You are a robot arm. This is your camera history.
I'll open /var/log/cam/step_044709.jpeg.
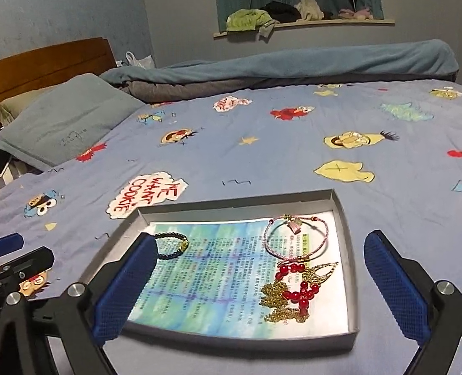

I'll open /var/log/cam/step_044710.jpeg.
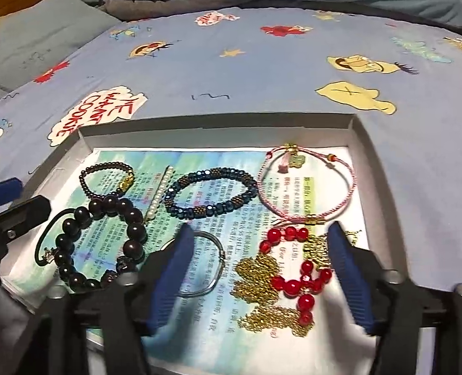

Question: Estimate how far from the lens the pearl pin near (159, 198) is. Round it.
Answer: Around 20 centimeters

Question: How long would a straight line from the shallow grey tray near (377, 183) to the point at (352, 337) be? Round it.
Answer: Around 9 centimeters

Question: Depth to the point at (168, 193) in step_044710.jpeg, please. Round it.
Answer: Around 20 centimeters

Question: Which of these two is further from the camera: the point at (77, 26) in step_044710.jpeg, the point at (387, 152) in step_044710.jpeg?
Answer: The point at (77, 26) in step_044710.jpeg

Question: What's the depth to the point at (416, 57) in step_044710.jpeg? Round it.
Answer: Around 37 centimeters

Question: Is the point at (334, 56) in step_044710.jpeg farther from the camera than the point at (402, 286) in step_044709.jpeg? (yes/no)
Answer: Yes

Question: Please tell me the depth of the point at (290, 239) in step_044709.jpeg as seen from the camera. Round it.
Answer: Around 30 centimeters

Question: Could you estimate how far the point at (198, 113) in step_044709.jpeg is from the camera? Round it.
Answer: Around 91 centimeters

